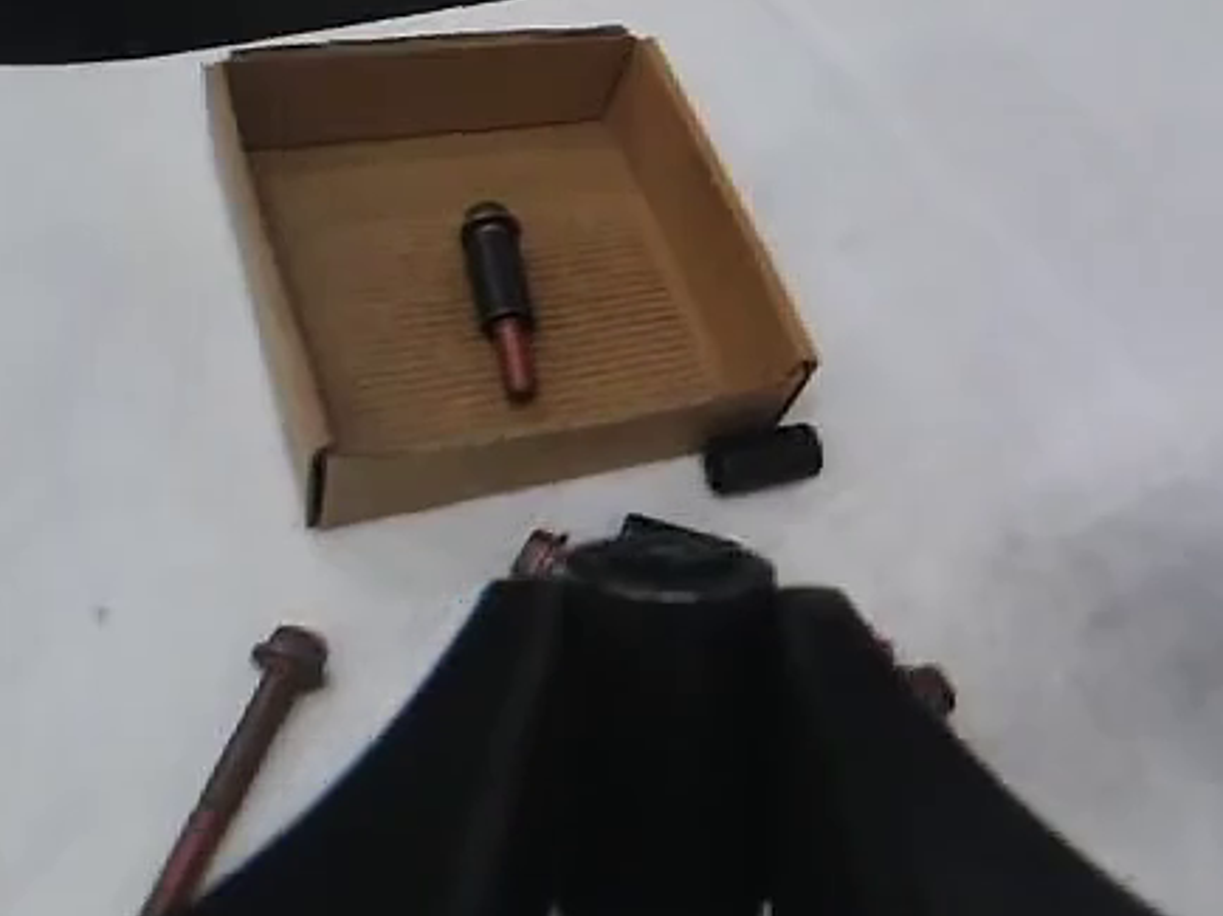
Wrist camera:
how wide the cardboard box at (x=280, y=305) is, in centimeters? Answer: About 16.0 cm, judging by the image.
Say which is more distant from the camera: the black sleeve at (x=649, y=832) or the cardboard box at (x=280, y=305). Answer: The cardboard box is the farther one.
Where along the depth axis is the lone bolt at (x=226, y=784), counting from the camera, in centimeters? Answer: The depth is 33.2 cm.
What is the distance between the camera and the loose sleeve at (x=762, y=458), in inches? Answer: I'd say 16.9 in.
